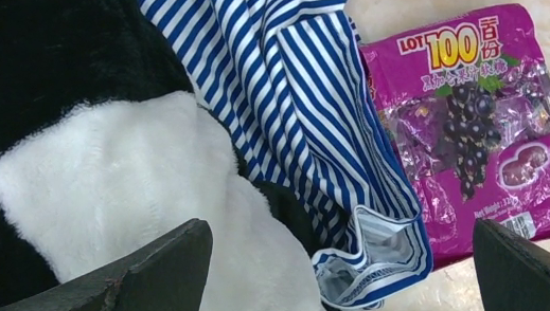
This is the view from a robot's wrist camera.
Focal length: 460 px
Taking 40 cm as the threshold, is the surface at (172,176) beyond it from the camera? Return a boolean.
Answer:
False
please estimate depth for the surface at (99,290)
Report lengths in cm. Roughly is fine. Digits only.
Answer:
9
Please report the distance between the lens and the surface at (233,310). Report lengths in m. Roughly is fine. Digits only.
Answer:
0.17
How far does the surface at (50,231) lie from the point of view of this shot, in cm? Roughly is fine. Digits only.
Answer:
16
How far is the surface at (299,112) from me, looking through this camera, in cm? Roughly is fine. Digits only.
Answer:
31
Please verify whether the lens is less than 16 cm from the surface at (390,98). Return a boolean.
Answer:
False
